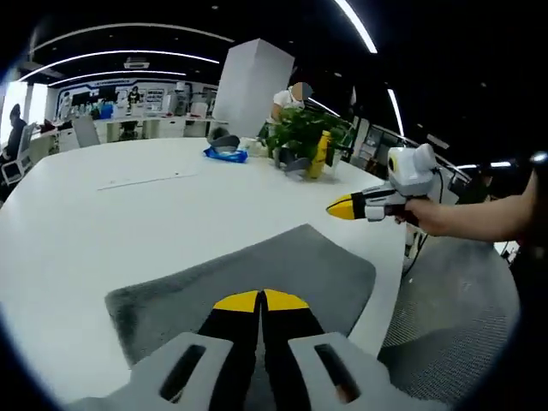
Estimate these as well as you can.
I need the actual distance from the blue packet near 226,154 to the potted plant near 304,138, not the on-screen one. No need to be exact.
about 32 cm
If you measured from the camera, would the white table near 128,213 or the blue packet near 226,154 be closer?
the white table
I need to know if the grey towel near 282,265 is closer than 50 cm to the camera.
yes
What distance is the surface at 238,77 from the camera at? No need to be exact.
about 282 cm
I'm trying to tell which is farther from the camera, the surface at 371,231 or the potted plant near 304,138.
the potted plant near 304,138
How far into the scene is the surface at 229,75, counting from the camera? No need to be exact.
about 299 cm
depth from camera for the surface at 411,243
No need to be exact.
about 91 cm
